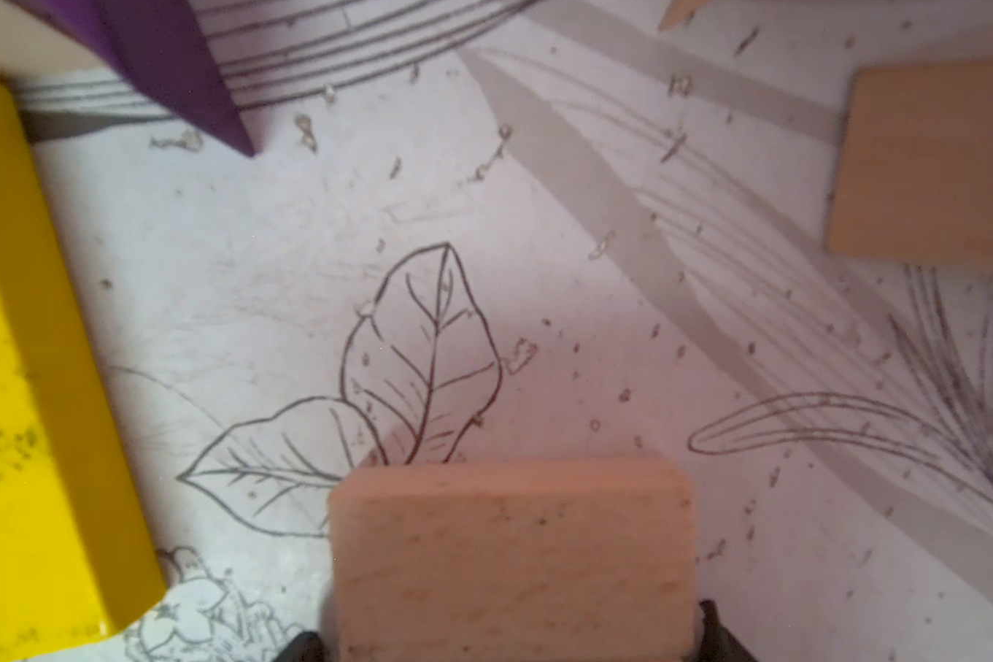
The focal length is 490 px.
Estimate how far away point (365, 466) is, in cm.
9.4
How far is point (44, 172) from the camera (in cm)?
8.8
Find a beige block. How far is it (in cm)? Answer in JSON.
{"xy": [532, 562], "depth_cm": 8.0}
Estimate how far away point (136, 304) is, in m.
0.09
